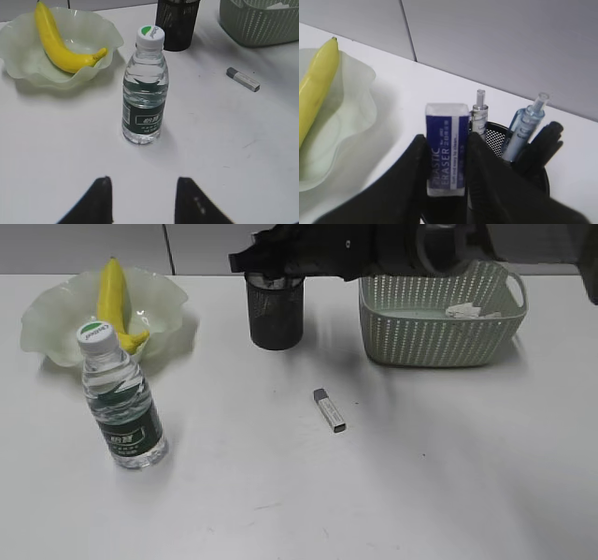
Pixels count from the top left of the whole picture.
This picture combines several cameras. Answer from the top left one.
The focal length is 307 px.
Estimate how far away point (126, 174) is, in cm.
41.3
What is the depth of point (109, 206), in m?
0.109
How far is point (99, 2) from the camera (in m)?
0.704
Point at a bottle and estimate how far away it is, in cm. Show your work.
Location: (145, 94)
Opposite edges: (123, 84), (168, 85)
Size in pixels = sqrt((168 - 123)^2 + (85 - 84)^2) = 45 px
Actual size: about 5.7 cm
Depth = focal length * actual size / size in pixels = 307 * 5.7 / 45 = 38.9 cm
